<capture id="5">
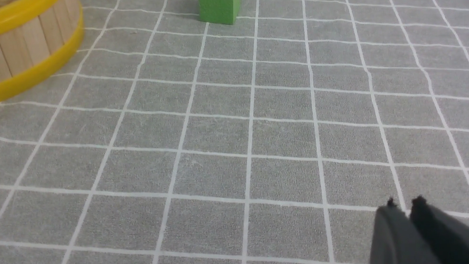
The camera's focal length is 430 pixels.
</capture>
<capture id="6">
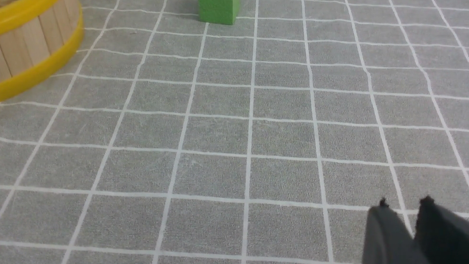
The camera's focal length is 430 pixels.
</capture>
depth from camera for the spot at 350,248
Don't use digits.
One hundred ninety-eight millimetres.
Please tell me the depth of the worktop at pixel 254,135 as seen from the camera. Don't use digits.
Two hundred fifty-four millimetres.
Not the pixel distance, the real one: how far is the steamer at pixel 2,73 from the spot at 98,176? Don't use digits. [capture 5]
One hundred four millimetres.
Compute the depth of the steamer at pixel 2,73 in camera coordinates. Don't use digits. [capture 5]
Two hundred seventy-two millimetres.
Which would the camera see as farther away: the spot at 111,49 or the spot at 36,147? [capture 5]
The spot at 111,49.
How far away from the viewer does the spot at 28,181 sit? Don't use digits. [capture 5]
Two hundred twenty-seven millimetres.
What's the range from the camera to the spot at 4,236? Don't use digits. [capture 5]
Two hundred three millimetres.
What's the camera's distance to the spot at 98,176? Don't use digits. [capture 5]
Two hundred thirty millimetres.
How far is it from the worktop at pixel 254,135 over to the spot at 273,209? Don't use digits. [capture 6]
Fifty-four millimetres.
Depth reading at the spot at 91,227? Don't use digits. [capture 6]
Two hundred six millimetres.
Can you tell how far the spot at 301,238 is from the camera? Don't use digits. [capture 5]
Two hundred two millimetres.
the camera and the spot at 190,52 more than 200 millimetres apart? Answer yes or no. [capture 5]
Yes.
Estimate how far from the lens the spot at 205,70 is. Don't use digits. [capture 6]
Three hundred four millimetres.
